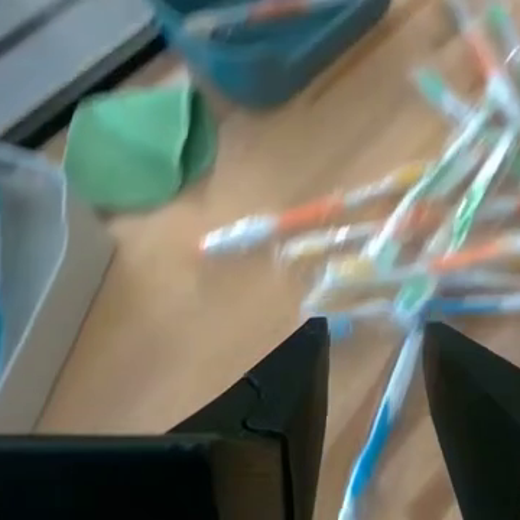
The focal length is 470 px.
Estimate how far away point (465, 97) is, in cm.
38.2
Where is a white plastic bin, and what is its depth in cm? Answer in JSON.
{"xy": [42, 315], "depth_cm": 27.7}
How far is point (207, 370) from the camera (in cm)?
31.3
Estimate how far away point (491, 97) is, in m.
0.376
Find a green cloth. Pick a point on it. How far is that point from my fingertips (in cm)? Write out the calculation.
Where the fingertips would meet: pixel (372, 345), depth ≈ 11.0 cm
Green cloth: pixel (142, 137), depth ≈ 35.6 cm
Forward = object depth - fingertip depth = 35.6 - 11.0 = 24.6 cm
Right of the fingertips ≈ -15.3 cm
Down from the fingertips ≈ -11.5 cm
Distance = √(forward² + right² + down²) = √(24.6² + (-15.3)² + (-11.5)²) = 31.2 cm
